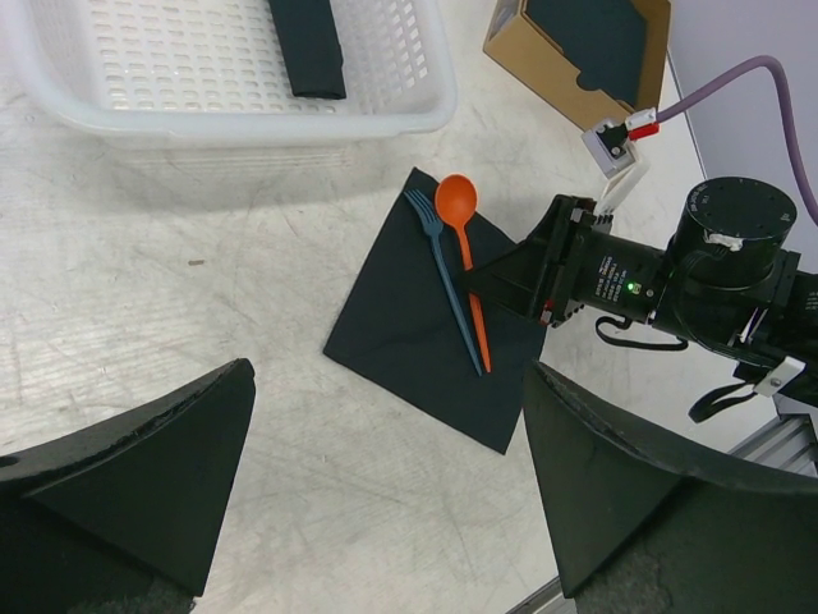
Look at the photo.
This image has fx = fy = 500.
am i left of the white perforated basket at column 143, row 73
Answer yes or no. No
am i left of the orange spoon
Answer yes or no. Yes
With 38 centimeters more along my pointing direction, would I still be short of the white perforated basket? Answer yes or no. No
